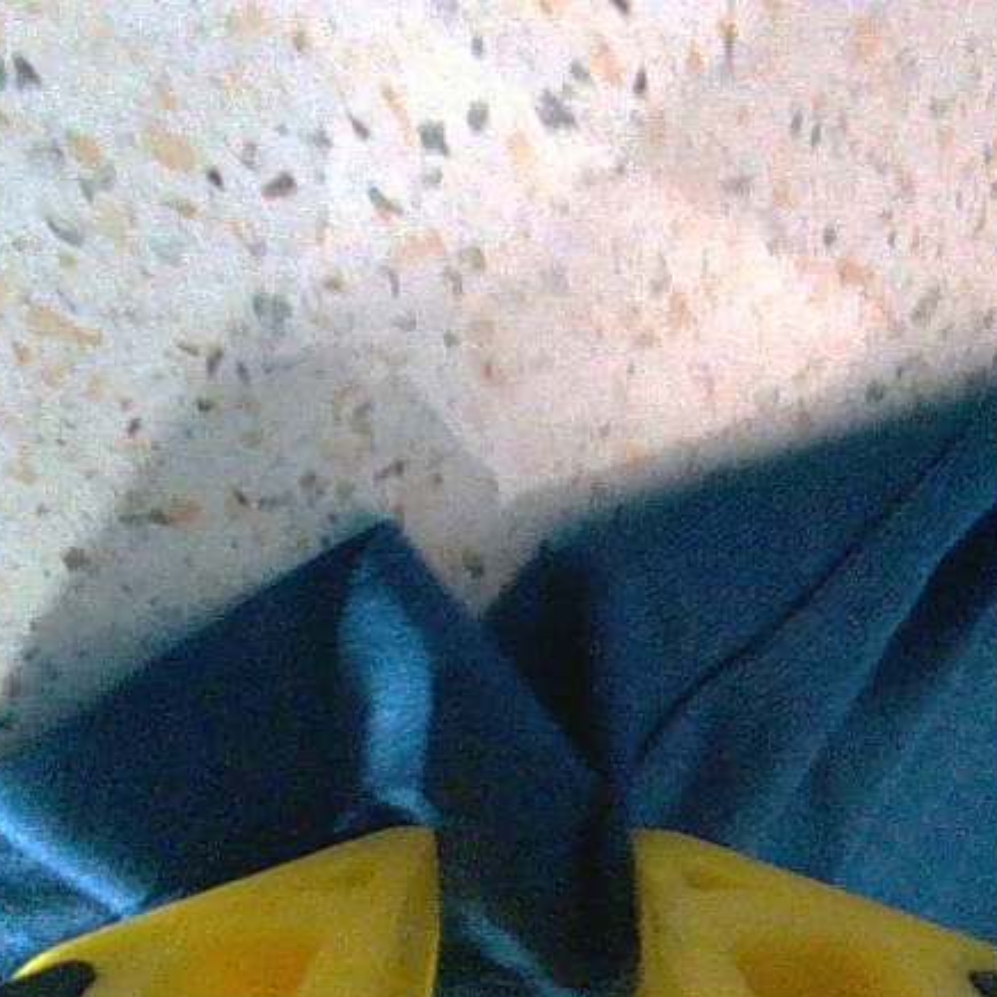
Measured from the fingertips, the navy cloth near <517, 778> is 10 mm away.
